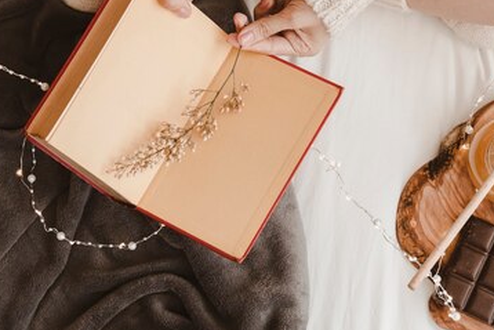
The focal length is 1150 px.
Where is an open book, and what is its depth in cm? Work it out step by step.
Position in the image: (159, 90)
Opposite edges: (71, 57), (291, 176)
Size in pixels = sqrt((291 - 71)**2 + (176 - 57)**2) = 250 px
Actual size ~ 20.0 cm
Depth = focal length * actual size / size in pixels = 1150 * 20.0 / 250 = 92.0 cm
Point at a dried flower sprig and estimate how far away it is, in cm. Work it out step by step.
Position in the image: (188, 131)
Opposite edges: (115, 176), (244, 83)
Size in pixels = sqrt((244 - 115)**2 + (176 - 83)**2) = 159 px
Actual size ~ 12.7 cm
Depth = focal length * actual size / size in pixels = 1150 * 12.7 / 159 = 91.9 cm
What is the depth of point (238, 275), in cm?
98.8
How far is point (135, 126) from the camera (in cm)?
89.8
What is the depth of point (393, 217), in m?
1.038
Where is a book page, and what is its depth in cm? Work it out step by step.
Position in the image: (138, 87)
Opposite edges: (83, 167), (193, 10)
Size in pixels = sqrt((193 - 83)**2 + (167 - 10)**2) = 192 px
Actual size ~ 14.9 cm
Depth = focal length * actual size / size in pixels = 1150 * 14.9 / 192 = 89.2 cm
